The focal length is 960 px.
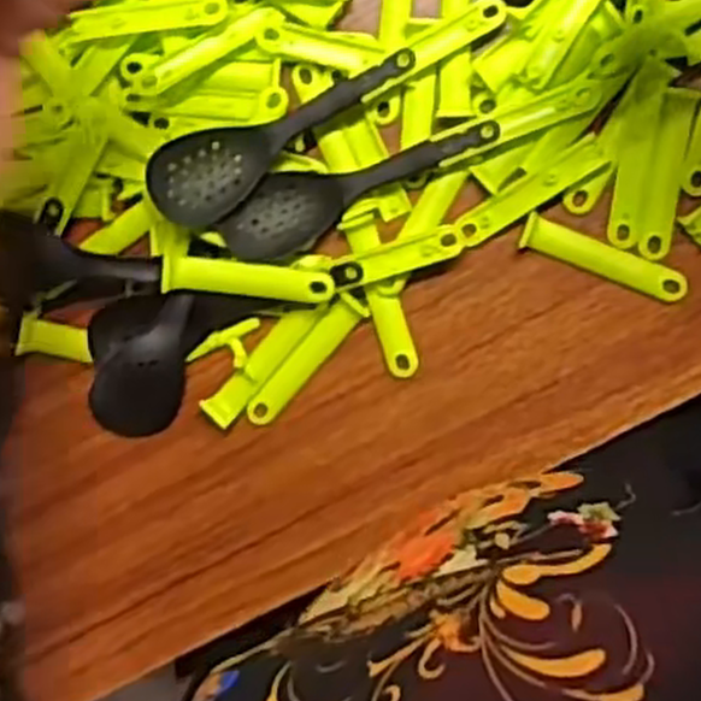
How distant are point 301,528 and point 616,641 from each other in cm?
21.6

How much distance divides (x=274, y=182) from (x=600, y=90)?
6.04 inches

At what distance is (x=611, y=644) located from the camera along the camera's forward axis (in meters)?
0.279

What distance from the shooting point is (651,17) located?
1.339 ft

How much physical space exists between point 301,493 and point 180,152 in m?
0.170

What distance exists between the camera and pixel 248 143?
1.400ft

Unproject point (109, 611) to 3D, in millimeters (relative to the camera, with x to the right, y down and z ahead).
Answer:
(-114, 120, 481)

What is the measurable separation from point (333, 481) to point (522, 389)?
9.9 cm

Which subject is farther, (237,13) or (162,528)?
(162,528)

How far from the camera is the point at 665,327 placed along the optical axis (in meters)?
0.432

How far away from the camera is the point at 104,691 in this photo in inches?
19.08

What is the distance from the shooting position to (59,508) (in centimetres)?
47.8

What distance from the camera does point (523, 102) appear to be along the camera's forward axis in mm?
417

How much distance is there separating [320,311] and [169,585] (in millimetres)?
151

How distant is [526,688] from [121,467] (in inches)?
10.12

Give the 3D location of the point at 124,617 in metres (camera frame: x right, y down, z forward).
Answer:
(-0.107, 0.122, 0.482)

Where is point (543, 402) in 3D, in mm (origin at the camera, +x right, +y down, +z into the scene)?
(88, 22, 444)

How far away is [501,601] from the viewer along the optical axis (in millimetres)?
287

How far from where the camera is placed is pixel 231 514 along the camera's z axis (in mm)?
472
